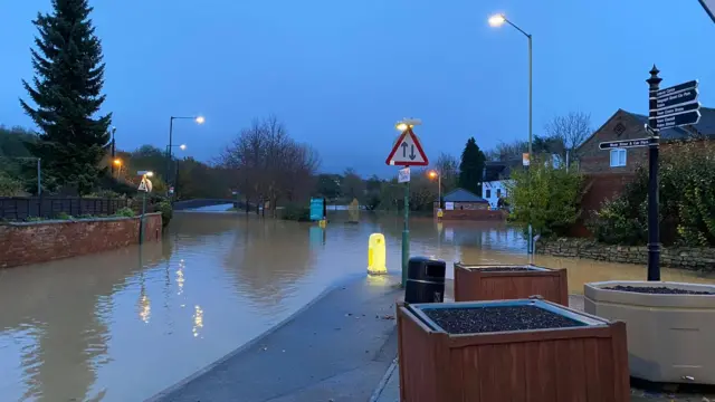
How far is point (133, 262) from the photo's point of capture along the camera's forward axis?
17.1 metres

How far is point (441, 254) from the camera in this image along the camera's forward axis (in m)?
19.8

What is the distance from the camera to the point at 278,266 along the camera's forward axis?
16.2 metres

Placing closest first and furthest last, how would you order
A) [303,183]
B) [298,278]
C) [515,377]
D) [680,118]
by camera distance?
1. [515,377]
2. [680,118]
3. [298,278]
4. [303,183]

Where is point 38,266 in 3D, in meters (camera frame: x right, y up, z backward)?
(-9.86, -2.02, -16.03)

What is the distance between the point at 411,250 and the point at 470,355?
18.2m

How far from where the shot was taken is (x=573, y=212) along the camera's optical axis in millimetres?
18875

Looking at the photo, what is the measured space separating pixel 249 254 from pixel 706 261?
14778 mm

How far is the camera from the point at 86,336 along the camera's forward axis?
7.88 meters

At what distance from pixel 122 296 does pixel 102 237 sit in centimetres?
1066

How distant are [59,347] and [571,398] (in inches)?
274

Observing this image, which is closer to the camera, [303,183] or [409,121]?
[409,121]

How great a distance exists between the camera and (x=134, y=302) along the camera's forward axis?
10.6 meters

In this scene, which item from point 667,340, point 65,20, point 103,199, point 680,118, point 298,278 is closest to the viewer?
point 667,340

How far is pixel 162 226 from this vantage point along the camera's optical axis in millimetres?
30078

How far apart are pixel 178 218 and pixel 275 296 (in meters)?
38.8

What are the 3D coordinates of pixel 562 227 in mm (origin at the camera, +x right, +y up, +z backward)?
(7713, -988, -19516)

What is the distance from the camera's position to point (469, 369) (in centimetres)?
291

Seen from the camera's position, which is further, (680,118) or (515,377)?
(680,118)

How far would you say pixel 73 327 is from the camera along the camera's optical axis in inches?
333

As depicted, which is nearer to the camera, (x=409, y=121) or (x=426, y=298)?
(x=426, y=298)

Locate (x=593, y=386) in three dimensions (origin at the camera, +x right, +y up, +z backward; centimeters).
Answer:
(140, -110, -307)

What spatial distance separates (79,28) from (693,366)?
34.2m
